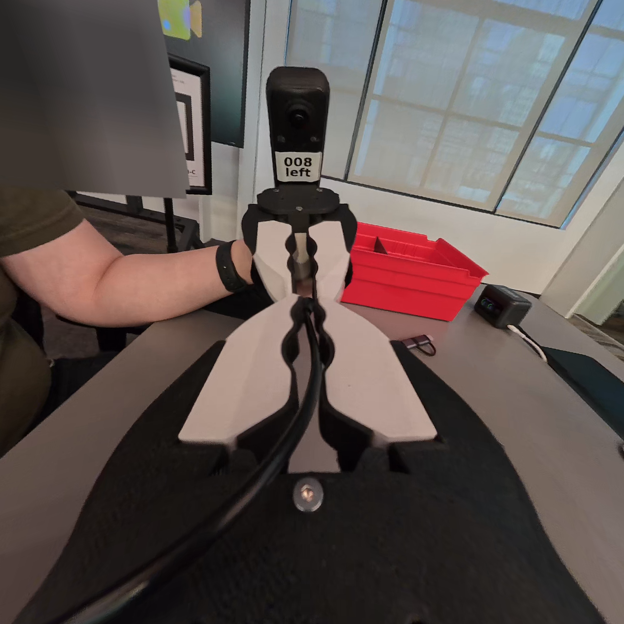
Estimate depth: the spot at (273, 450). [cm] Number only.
6.6
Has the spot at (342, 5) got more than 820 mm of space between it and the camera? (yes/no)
yes
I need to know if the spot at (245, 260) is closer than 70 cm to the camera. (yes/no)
yes
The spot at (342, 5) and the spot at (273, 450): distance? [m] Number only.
3.141
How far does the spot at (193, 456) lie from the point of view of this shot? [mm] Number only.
60
